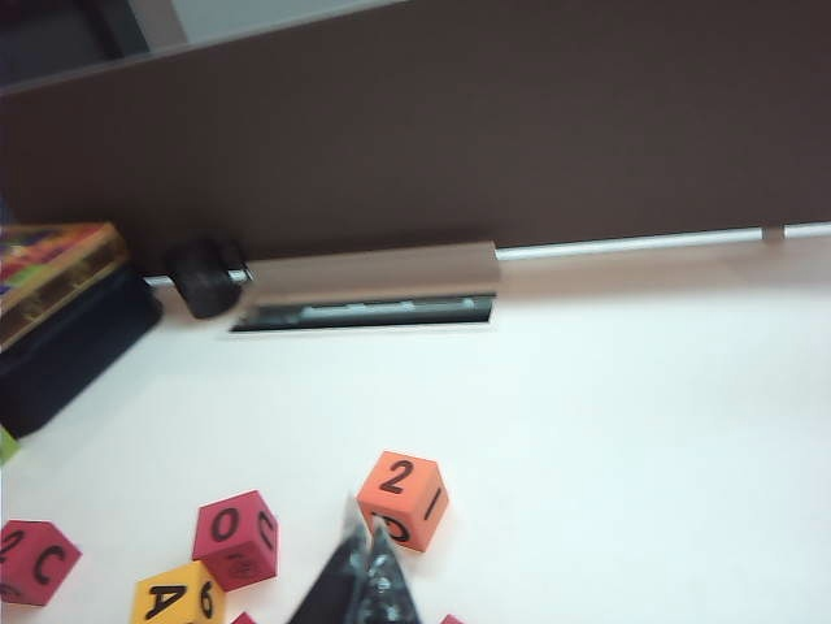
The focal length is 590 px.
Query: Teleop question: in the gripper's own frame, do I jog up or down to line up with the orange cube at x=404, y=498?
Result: down
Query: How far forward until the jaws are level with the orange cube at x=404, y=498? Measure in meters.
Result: 0.249 m
